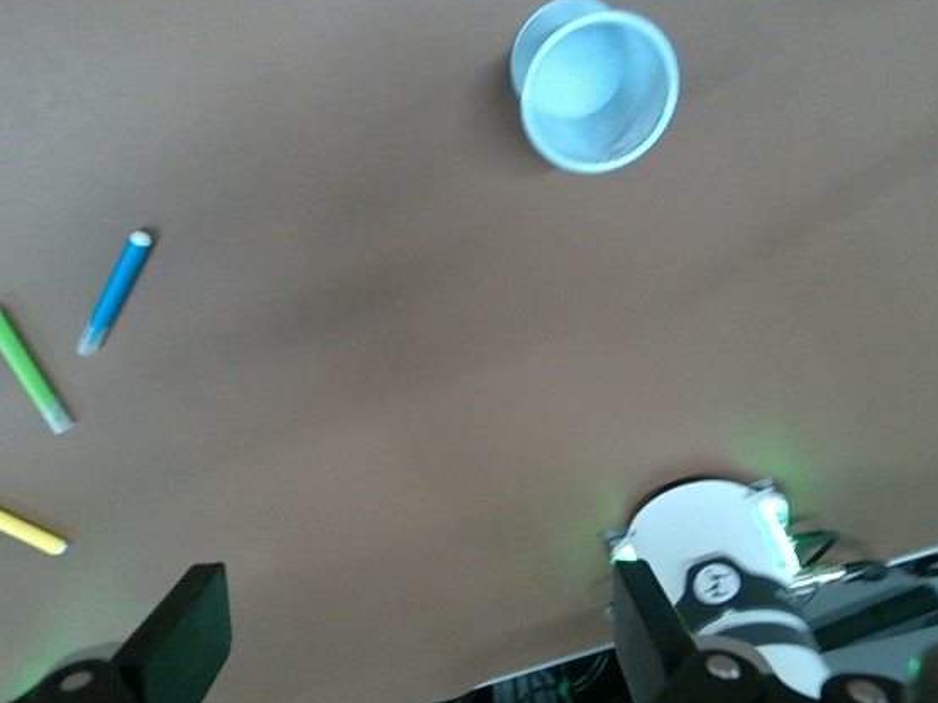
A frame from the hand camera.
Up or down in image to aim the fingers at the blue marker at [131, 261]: Up.
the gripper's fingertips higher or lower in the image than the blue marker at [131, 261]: Lower.
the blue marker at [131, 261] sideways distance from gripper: Left: 24.9 cm.
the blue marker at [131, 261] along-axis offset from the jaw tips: 36.5 cm.
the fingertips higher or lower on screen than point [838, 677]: Higher.
